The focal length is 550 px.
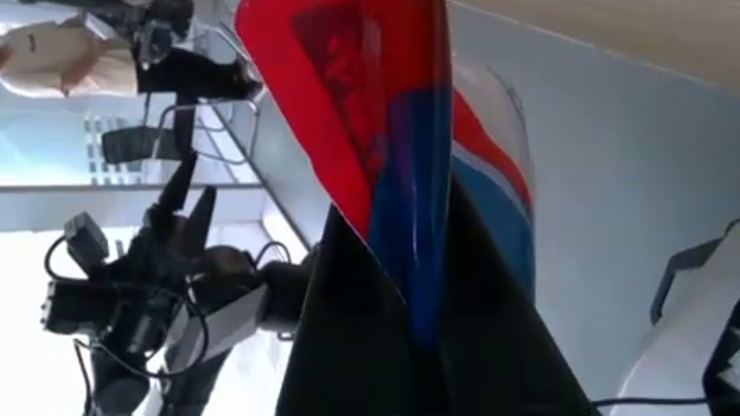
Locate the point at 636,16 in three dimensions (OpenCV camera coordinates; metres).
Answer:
(0.230, -0.167, 0.475)

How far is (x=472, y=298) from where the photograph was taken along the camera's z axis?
0.271ft

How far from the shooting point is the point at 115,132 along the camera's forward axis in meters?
3.593

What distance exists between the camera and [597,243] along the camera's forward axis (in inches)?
52.79

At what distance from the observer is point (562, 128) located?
141.5 centimetres

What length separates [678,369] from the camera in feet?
3.256

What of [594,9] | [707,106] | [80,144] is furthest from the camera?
[80,144]

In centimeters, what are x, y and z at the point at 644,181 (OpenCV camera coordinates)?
(60.2, -6.1, 123.0)

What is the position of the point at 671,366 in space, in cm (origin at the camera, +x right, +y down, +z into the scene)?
(52.7, 27.6, 100.1)

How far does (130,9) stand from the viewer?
5.783ft

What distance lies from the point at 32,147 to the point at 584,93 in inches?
140.72

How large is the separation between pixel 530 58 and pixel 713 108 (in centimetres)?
51.4

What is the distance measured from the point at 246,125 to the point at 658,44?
3281 mm

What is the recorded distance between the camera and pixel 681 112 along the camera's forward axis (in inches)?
45.44

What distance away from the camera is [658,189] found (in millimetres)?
1205

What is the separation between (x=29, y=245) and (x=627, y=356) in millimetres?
2787

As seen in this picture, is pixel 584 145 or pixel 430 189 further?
pixel 584 145

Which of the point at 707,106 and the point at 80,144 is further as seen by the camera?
the point at 80,144

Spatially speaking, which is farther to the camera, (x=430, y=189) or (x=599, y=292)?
(x=599, y=292)

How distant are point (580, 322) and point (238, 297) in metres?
1.033

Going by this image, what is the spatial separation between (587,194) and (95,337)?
1.150 m

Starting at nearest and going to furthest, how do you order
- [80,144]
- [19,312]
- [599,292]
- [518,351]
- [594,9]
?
[518,351] → [594,9] → [599,292] → [19,312] → [80,144]

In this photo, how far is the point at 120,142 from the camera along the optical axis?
11.679 feet
